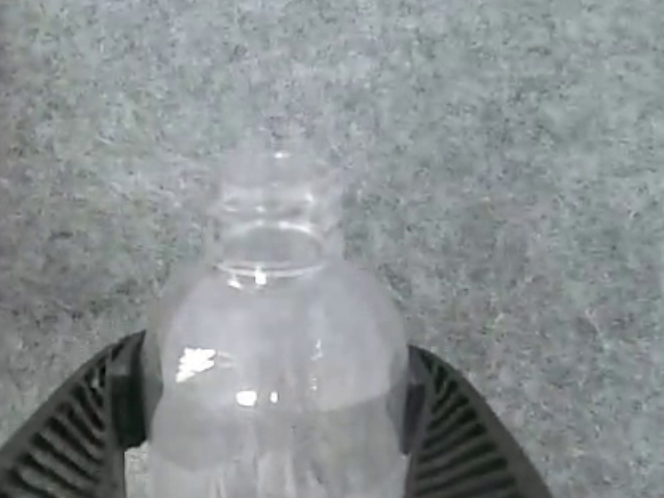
What's the distance from my viewpoint to the spot at pixel (324,173)? [meters]

0.234

The spot at pixel (332,118) is how far from the camera? [meters]

0.241

Say the depth of the spot at pixel (620,275). [meters]

0.221

At what distance from the camera does the spot at pixel (636,130) appear? [meters]

0.238

Can you tell if the spot at pixel (104,45) is more than 0.62 meters away from the camera?

no

